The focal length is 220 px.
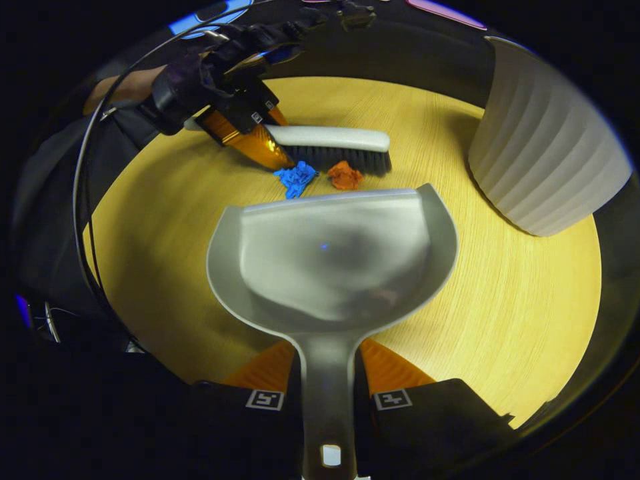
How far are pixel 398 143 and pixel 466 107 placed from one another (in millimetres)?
323

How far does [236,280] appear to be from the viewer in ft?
0.554

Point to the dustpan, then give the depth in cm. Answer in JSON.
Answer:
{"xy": [333, 257], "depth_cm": 18.0}

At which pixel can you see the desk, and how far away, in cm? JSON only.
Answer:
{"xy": [499, 300], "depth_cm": 16.4}

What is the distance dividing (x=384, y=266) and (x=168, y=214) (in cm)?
32.6

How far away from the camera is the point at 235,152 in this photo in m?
0.312

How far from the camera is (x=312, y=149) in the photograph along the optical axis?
0.217 metres

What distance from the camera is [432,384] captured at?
0.205 ft

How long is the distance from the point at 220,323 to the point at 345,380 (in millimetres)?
165

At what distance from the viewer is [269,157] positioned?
218 millimetres

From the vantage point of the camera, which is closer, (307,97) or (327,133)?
(327,133)

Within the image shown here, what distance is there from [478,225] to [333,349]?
0.745 feet

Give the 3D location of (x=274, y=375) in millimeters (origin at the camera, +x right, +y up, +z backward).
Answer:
(-24, -79, -88)

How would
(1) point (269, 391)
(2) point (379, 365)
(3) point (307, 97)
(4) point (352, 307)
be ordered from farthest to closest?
1. (3) point (307, 97)
2. (4) point (352, 307)
3. (2) point (379, 365)
4. (1) point (269, 391)

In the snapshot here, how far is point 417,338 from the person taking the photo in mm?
167

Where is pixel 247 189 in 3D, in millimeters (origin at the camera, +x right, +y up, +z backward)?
(-99, 77, -269)

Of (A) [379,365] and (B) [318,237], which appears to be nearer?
(A) [379,365]

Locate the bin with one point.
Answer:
(546,160)

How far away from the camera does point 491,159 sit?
0.174 m

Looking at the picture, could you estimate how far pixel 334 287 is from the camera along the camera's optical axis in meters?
0.170
